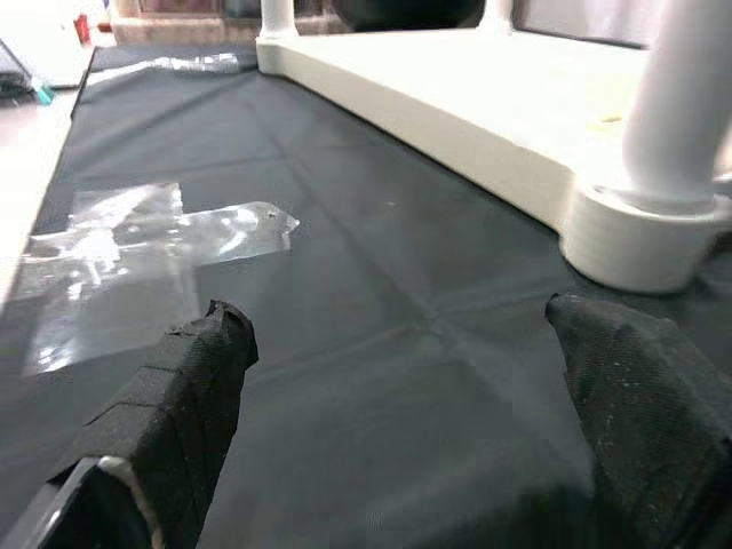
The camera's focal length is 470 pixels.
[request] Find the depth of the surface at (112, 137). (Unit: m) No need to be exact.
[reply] Roughly 0.34 metres from the viewpoint.
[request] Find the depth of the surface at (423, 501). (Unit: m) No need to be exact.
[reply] 0.12 metres or so.
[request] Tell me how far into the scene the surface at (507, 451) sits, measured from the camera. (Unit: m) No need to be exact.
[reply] That's 0.13 metres.
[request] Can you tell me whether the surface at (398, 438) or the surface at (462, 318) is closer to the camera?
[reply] The surface at (398, 438), I think.
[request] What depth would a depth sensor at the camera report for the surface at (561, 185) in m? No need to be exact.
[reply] About 0.22 metres.
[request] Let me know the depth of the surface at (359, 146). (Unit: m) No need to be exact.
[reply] The camera is 0.33 metres from the surface at (359, 146).
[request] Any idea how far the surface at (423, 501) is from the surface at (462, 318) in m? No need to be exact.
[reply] That's roughly 0.08 metres.
